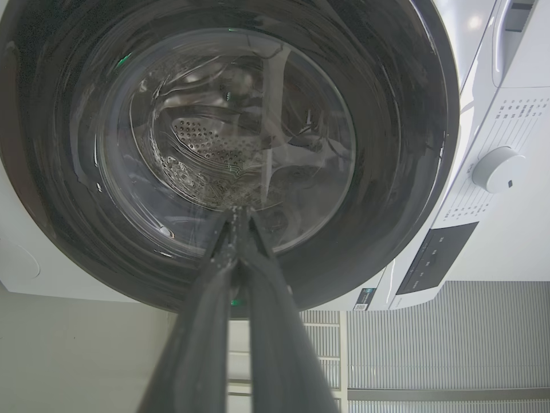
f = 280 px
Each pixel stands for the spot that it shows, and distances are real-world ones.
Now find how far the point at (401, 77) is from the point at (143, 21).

25 cm

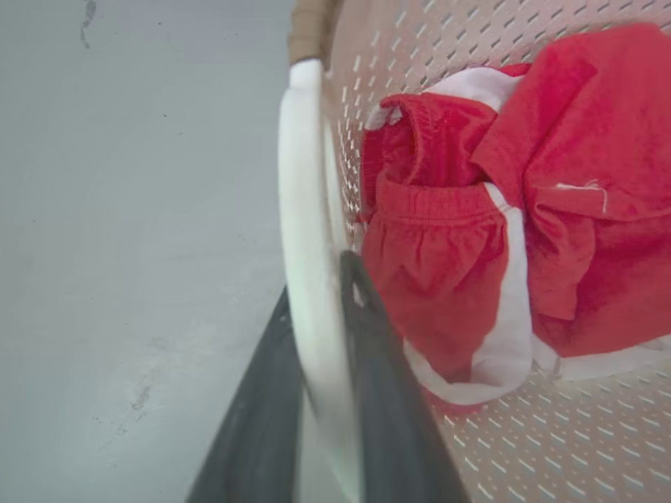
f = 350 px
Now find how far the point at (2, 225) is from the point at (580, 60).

50 cm

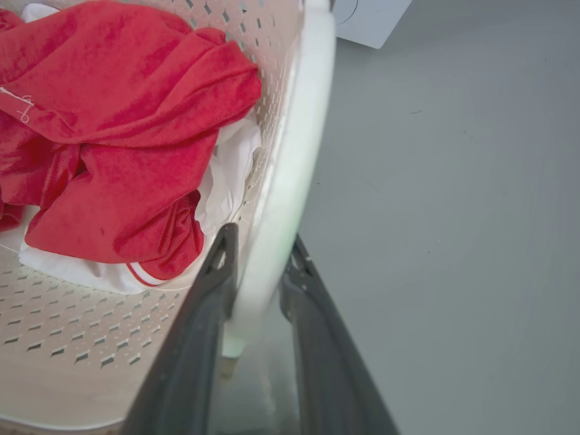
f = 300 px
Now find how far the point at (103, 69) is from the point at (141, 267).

14 cm

